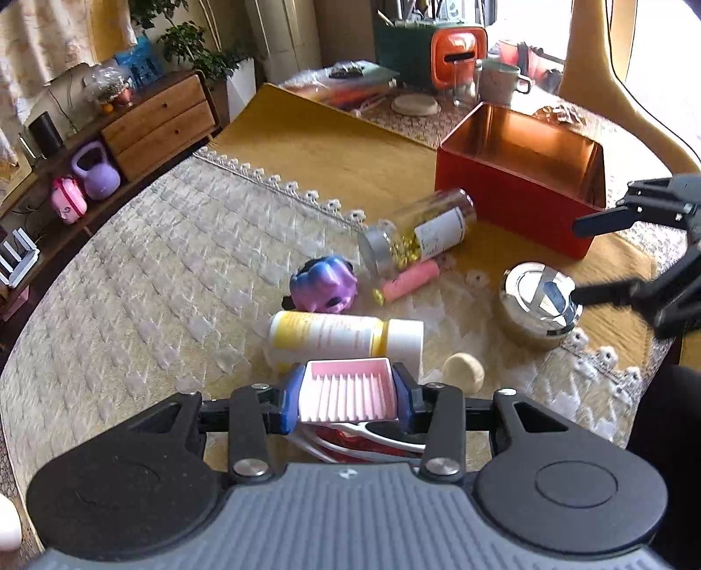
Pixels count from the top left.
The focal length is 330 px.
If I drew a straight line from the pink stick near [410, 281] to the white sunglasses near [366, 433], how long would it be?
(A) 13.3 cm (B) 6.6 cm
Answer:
A
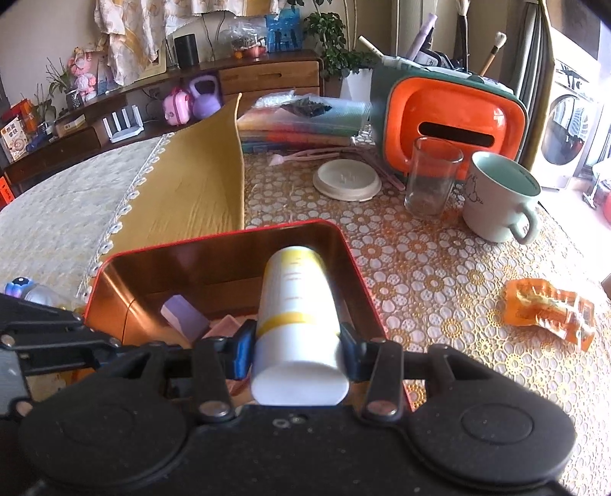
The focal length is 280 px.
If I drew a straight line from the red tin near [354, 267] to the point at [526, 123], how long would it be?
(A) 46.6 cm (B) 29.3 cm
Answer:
B
